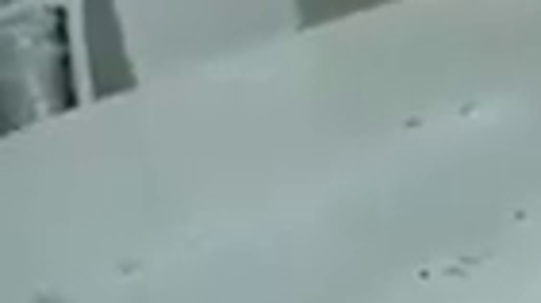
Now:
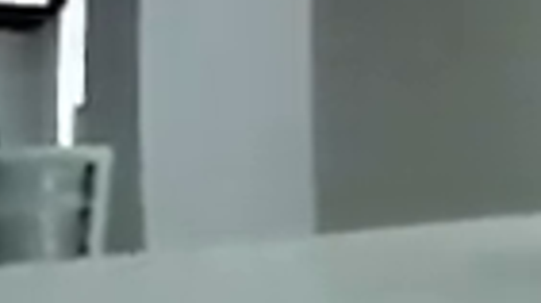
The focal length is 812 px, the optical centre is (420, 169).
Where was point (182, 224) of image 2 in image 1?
[167, 49]
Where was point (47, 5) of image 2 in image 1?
out of view
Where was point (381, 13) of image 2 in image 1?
out of view
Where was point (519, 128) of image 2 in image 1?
out of view
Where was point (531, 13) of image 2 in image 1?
out of view
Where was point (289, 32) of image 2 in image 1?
out of view
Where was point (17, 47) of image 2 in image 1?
out of view
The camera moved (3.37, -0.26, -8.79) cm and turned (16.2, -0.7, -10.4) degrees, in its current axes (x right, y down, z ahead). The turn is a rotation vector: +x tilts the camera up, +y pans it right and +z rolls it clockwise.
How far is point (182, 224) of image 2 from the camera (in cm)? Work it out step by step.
Match in image 1: (167, 49)
Lens distortion: too large to triangulate
Depth: about 322.0 cm
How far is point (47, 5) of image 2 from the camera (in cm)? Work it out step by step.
Match in image 1: out of view, so can't triangulate
Depth: about 505.4 cm
